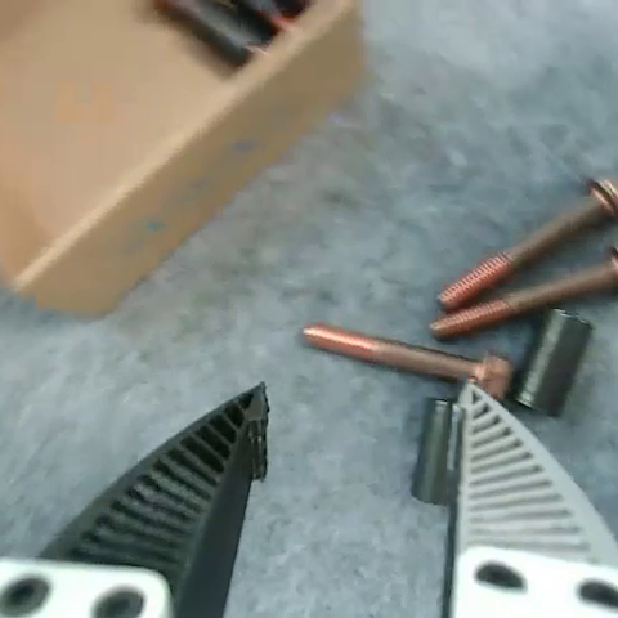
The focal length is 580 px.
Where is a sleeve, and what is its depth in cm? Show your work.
Location: (435, 449)
Edges: (428, 503), (436, 399)
Size in pixels = √((436 − 428)² + (503 − 399)²) = 104 px
Real size ≈ 3.6 cm
Distance from the camera = focal length × real size / size in pixels = 580 × 3.6 / 104 = 20.1 cm
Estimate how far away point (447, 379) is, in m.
0.213
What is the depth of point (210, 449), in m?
0.106
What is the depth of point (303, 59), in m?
0.202
